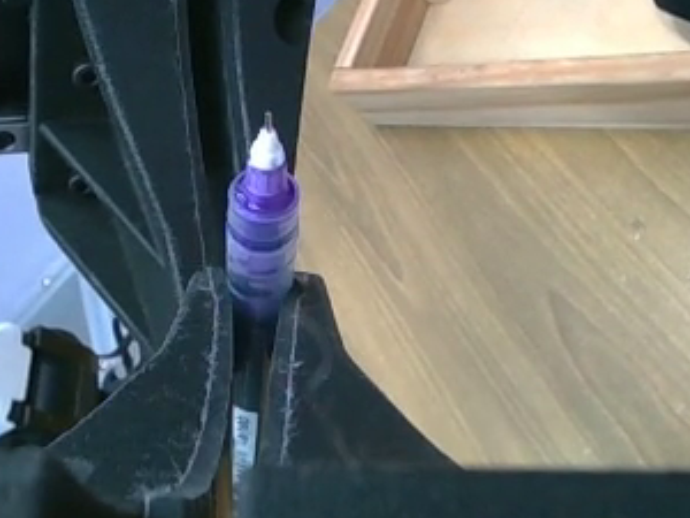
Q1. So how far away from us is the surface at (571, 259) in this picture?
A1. 0.49 metres

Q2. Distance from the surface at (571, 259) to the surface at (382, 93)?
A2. 0.17 metres

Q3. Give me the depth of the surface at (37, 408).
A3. 0.54 metres

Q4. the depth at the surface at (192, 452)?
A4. 0.08 metres

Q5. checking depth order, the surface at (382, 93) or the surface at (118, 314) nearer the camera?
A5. the surface at (118, 314)

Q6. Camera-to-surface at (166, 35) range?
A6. 0.16 metres

